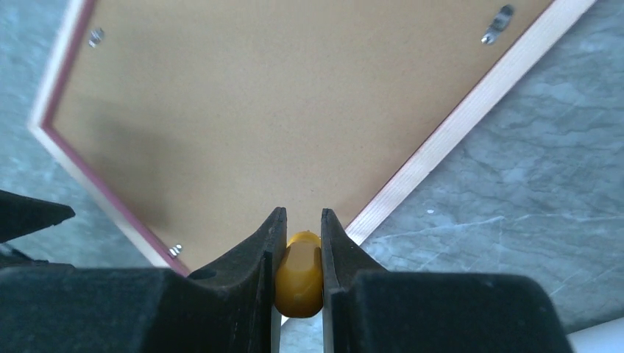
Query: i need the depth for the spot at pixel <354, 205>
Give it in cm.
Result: 23.8
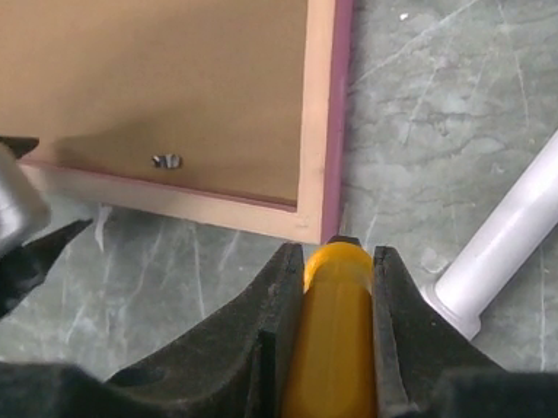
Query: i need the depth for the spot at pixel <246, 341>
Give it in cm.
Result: 8.8
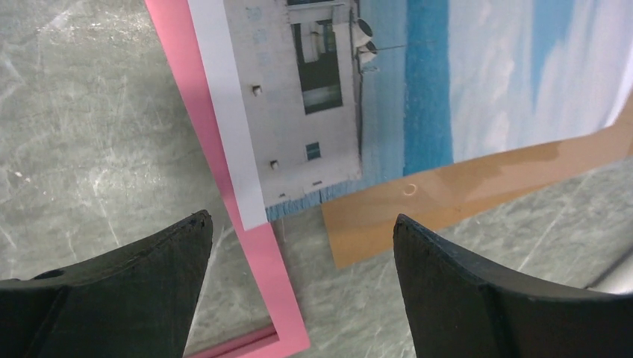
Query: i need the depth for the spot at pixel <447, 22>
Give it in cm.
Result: 18.0
